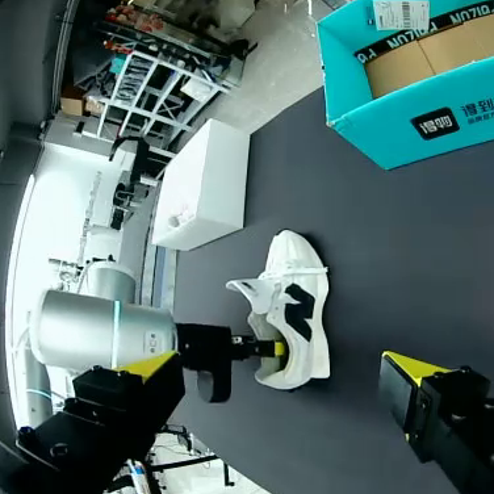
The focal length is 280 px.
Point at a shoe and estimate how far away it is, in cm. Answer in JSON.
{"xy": [287, 294], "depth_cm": 44.9}
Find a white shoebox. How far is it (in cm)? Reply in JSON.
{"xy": [202, 189], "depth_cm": 64.3}
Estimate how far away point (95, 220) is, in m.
3.838
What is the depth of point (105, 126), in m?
3.977
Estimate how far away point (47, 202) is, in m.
3.289
